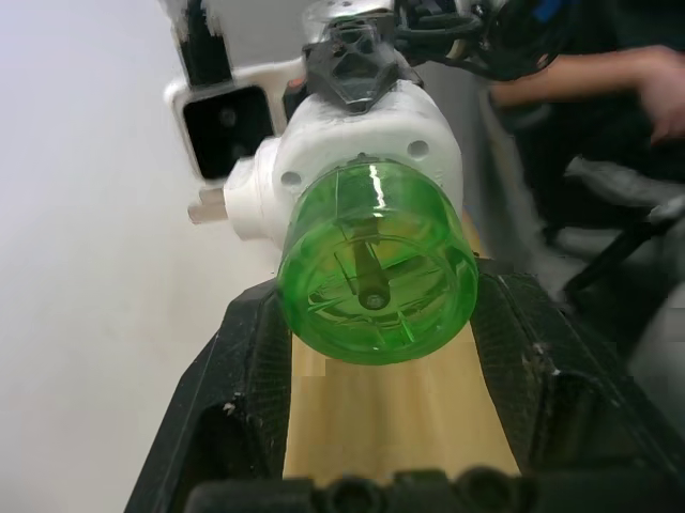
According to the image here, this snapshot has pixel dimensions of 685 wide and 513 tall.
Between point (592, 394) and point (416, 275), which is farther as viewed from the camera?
point (416, 275)

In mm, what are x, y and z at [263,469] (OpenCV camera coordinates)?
(-13, 35, 67)

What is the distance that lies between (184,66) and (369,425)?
0.294 meters

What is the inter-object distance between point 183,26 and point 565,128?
2.734 feet

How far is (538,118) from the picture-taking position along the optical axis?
82.4 centimetres

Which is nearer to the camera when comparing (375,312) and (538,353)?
(538,353)

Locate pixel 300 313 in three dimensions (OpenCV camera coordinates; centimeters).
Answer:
(-0.9, 1.3, 9.1)

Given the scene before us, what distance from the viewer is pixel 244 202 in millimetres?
125

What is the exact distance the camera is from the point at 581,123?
0.808 metres

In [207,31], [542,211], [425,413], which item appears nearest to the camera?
[207,31]

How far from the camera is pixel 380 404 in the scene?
36.0 cm

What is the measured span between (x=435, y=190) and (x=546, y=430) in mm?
53

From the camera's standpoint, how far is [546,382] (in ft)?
0.203

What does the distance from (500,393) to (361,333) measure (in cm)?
3.1

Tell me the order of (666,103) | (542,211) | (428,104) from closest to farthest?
(428,104), (666,103), (542,211)

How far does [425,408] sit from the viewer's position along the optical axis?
340 millimetres

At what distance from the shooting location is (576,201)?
878 mm

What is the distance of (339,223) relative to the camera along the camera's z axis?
0.083 metres

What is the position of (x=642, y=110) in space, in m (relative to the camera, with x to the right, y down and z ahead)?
(0.538, -0.257, 0.748)

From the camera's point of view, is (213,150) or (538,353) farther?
(213,150)

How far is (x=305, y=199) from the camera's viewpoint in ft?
0.339

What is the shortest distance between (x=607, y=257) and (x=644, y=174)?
20.1cm

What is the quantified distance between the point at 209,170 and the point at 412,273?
0.461ft
